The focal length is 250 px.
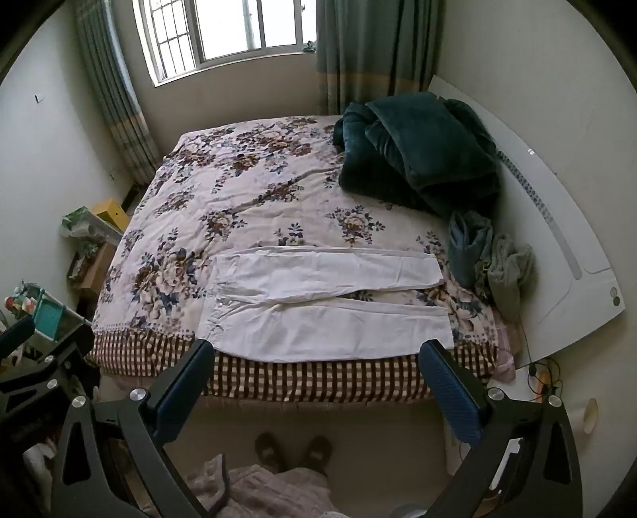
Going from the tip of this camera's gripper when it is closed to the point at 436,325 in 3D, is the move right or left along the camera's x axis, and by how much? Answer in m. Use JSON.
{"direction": "right", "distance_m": 0.405}

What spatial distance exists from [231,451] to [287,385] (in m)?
0.674

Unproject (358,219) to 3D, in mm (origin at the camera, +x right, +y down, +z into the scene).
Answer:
(171, -212, 1030)

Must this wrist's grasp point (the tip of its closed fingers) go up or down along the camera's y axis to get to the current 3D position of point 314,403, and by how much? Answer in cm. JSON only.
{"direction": "down", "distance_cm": 37.1}

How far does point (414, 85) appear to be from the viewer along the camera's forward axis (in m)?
1.413

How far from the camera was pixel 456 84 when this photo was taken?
108.1 centimetres

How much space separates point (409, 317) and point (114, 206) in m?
2.203

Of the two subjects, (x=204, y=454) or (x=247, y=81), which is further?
(x=247, y=81)

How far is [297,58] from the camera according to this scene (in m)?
1.318

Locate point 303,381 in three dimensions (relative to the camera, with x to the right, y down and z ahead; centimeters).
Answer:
(-4.4, 33.1, 67.4)

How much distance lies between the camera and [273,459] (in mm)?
860

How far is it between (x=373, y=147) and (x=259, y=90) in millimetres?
1227

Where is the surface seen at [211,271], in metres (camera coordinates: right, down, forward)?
(-0.415, 0.007, 0.894)

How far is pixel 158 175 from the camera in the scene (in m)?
1.326

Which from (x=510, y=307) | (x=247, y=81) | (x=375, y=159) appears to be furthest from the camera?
(x=247, y=81)

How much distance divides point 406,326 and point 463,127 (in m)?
0.923

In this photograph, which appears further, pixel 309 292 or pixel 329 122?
pixel 329 122

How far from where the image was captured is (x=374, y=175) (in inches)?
40.37

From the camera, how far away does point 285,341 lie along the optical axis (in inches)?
29.05

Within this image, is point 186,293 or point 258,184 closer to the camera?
point 186,293

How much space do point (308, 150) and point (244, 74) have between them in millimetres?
970

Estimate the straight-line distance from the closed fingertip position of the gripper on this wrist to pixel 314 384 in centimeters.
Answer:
61.9

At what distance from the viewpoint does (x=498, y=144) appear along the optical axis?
85.1cm

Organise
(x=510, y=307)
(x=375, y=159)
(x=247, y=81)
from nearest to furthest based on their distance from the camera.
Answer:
(x=510, y=307) < (x=375, y=159) < (x=247, y=81)

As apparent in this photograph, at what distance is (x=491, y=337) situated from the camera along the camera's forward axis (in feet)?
2.350

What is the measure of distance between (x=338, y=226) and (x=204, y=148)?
3.771ft

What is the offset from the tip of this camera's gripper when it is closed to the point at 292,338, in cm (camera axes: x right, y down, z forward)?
(-8.2, 17.9, 61.8)
